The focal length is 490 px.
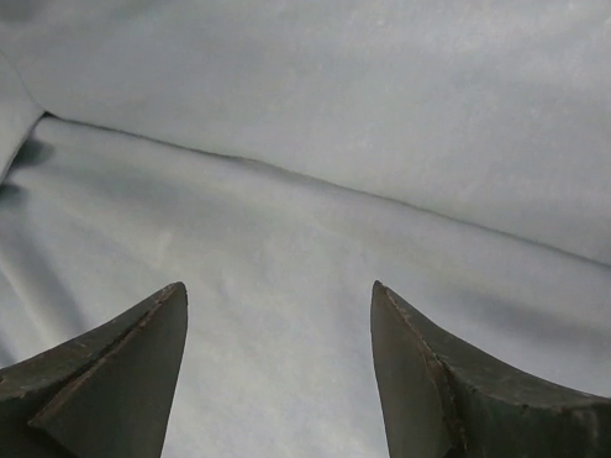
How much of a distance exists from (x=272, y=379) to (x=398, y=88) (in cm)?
15.9

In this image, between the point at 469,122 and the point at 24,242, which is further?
the point at 24,242

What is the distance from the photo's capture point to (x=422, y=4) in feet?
0.70

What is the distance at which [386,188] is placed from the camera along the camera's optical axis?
0.23 m

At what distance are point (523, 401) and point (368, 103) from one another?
0.18m

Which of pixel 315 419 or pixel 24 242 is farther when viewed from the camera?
pixel 24 242

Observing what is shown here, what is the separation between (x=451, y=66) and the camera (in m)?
0.21

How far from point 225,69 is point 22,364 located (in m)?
0.18

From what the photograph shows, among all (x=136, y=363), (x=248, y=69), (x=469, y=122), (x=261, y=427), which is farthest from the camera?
(x=261, y=427)

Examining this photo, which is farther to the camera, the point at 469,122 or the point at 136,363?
the point at 469,122

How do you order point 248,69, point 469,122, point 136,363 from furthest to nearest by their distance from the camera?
point 248,69, point 469,122, point 136,363

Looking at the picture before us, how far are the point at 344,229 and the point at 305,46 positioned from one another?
0.09m

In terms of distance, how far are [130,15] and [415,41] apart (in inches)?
5.59

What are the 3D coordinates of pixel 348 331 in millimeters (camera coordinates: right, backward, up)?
(21, -241, -51)

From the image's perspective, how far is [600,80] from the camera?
7.91 inches

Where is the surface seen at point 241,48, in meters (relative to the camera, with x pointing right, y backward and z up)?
(-0.031, -0.235, 0.087)

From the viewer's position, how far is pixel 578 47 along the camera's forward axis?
0.661 feet

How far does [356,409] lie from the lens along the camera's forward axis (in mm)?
245

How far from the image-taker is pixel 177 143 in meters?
0.25

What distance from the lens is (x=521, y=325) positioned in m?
0.22

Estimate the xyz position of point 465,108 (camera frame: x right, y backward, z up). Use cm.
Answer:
(7.0, -21.5, 5.3)

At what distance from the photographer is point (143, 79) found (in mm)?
246
